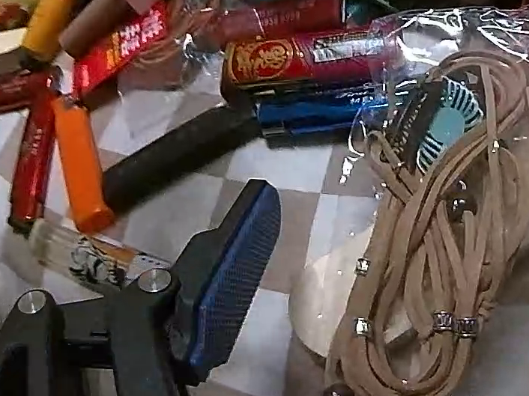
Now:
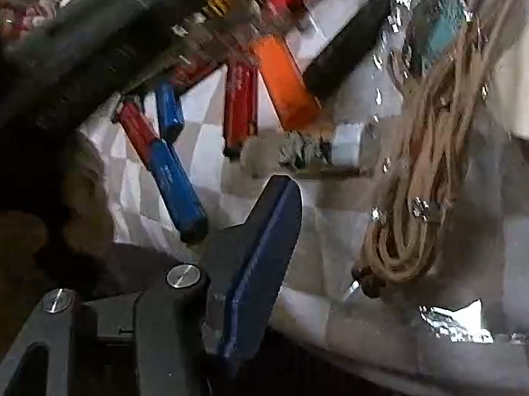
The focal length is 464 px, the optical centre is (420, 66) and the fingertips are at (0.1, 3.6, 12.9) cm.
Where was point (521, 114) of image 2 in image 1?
[305, 326]
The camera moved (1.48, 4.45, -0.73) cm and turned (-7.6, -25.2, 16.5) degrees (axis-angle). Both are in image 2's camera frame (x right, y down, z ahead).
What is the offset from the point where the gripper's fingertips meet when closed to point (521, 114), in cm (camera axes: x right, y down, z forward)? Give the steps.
Match in image 1: (305, 326)
Lens distortion: too large to triangulate
Depth by eye ~ 13.0 cm
Right of the camera = (x - centre x) * depth / focal length = (521 - 420) * 13.0 / 464 = 2.8 cm
Down from the camera = (y - centre y) * depth / focal length = (114 - 66) * 13.0 / 464 = 1.3 cm
From the fingertips = (right, down, depth) - fingertips = (2.8, 1.3, 13.0) - (0.1, 3.6, 12.9) = (2.7, -2.3, 0.1) cm
Between the fingers? no
